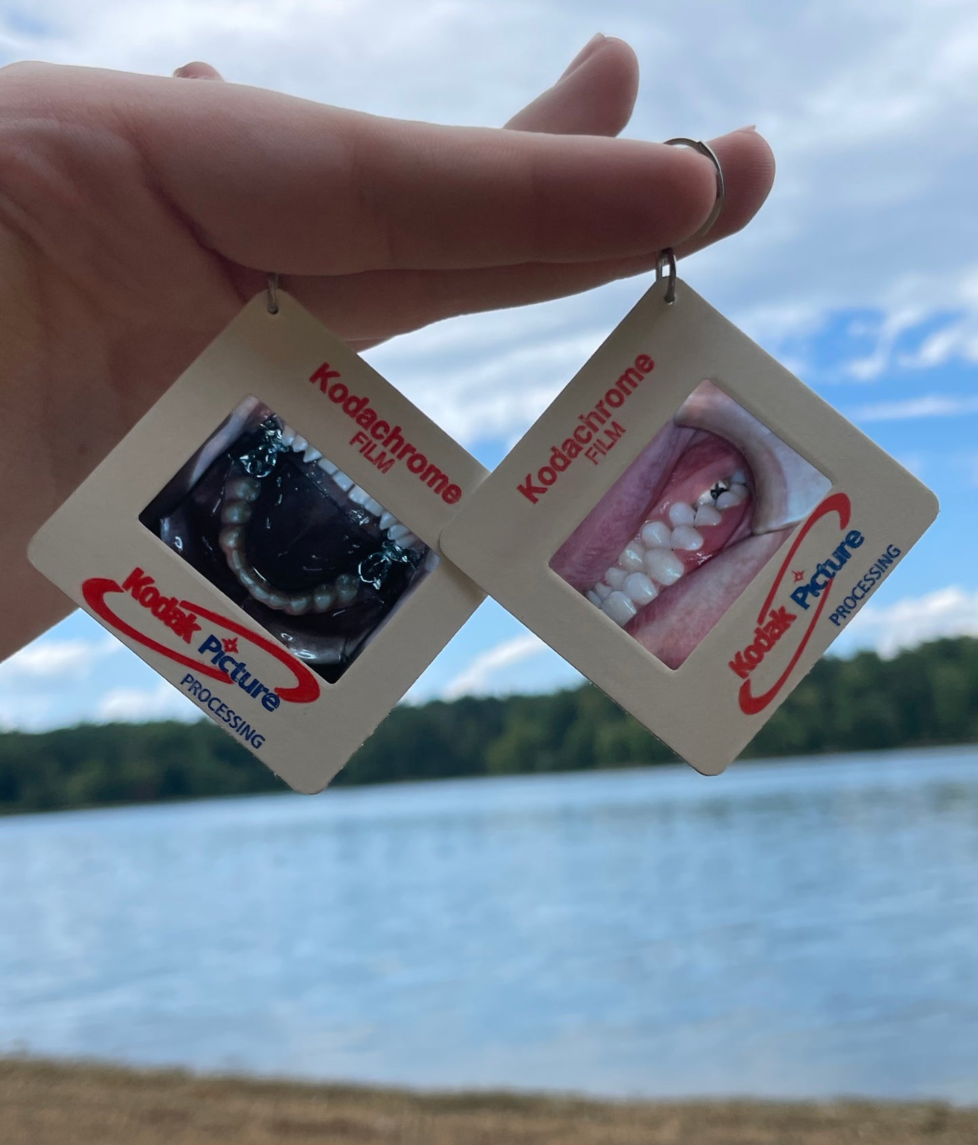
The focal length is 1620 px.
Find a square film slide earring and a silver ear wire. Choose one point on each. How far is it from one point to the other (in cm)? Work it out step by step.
Square film slide earring: pixel (688, 524), depth ≈ 16.8 cm
Silver ear wire: pixel (713, 218), depth ≈ 16.8 cm
Difference across the image ≈ 3.2 cm
Depth difference = 16.8 - 16.8 = 0.0 cm
Total distance = √(difference across the image² + depth difference²) = √(3.2² + 0.0²) = 3.2 cm
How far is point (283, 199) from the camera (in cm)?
15.9
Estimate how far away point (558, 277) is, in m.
0.182
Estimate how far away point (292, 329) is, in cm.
16.7
